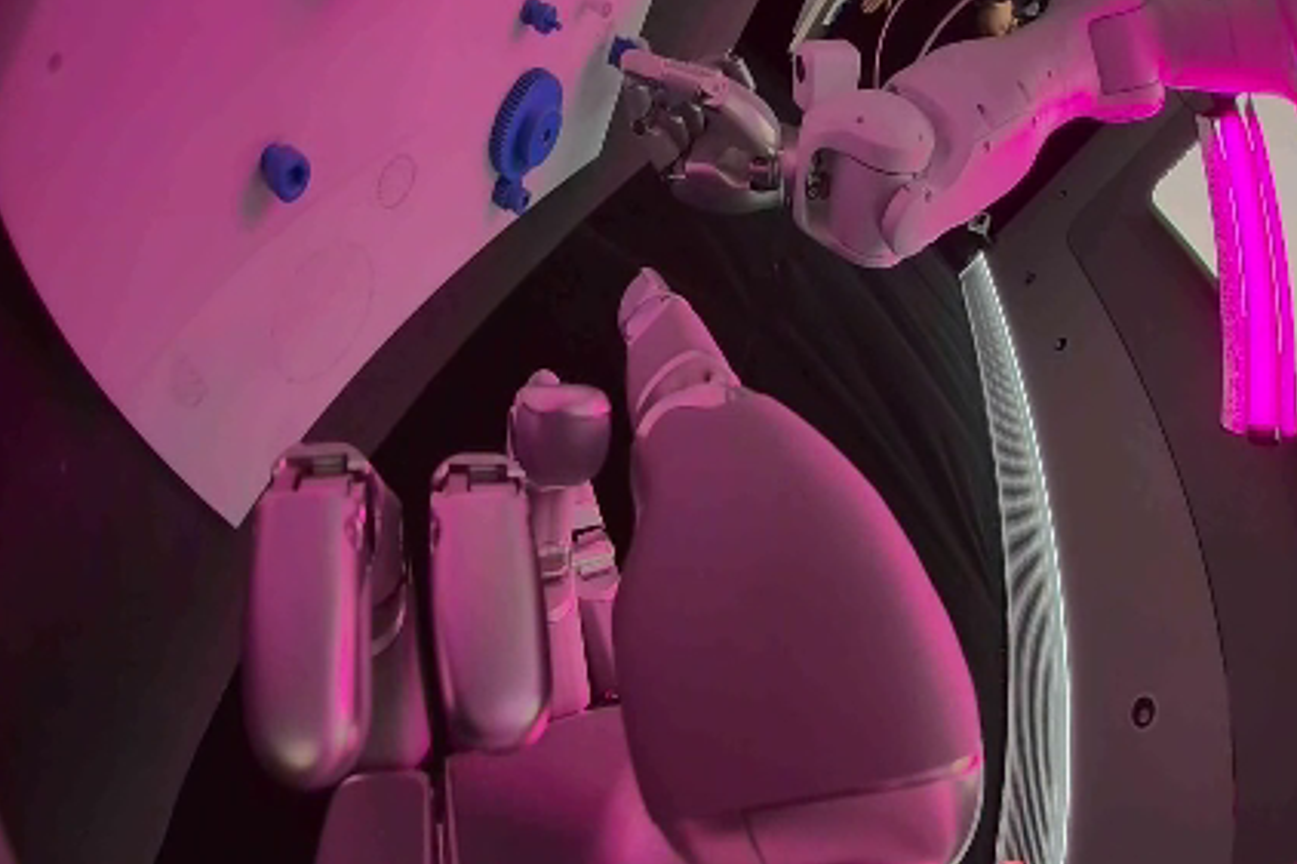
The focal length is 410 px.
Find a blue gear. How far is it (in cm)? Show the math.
Position in the image: (527, 130)
Endpoints: (503, 174), (551, 77)
Size in the image = √((551 - 503)² + (174 - 77)²) = 108 px
True size ≈ 5.5 cm
Depth = focal length · true size / size in the image = 410 · 5.5 / 108 = 20.9 cm
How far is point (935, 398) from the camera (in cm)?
130.7
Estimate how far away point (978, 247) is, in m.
2.343
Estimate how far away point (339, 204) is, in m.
0.131
